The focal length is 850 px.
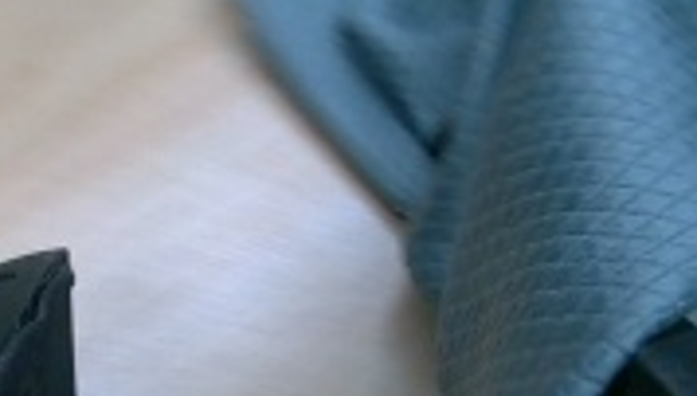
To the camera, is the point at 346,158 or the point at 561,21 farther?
the point at 346,158

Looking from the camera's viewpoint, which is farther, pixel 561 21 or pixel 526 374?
pixel 561 21

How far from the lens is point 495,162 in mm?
108

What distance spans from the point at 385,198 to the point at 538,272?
2.17 inches

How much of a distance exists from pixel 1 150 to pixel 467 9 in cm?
9.1

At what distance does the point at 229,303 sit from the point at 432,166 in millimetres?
41

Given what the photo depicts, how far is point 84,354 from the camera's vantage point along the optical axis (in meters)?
0.13

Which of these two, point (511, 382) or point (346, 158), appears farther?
point (346, 158)

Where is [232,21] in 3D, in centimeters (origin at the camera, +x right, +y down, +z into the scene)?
(-2.3, -3.4, 16.7)

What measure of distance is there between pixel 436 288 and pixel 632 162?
45mm

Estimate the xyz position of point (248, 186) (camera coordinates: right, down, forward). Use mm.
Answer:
(-18, -2, 147)

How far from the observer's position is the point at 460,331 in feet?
0.34

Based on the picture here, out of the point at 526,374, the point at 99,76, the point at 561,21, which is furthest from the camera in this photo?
the point at 99,76

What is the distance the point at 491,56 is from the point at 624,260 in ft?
0.20

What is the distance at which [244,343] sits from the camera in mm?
132

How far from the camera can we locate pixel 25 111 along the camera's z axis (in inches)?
5.98

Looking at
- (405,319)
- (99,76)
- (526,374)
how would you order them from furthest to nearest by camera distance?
(99,76)
(405,319)
(526,374)

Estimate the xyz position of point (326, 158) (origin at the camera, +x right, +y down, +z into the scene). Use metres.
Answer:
(-0.004, -0.007, 0.152)

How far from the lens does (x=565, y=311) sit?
0.09 meters

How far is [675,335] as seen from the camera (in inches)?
3.31

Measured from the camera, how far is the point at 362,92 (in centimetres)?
15.7

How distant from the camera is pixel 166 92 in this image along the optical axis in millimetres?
157
